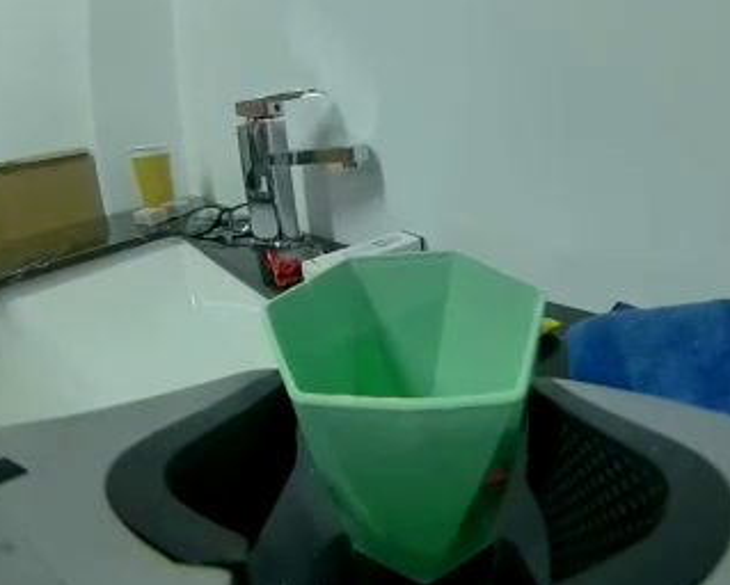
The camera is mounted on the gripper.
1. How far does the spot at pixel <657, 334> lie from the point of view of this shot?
about 9.8 centimetres
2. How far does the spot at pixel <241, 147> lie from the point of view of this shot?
about 36.1 centimetres
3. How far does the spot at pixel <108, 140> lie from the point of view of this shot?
about 64.7 centimetres
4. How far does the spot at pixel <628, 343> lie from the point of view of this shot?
about 10.4 centimetres
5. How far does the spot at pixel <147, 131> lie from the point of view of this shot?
about 69.1 centimetres
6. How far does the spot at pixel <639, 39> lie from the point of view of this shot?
about 13.9 centimetres
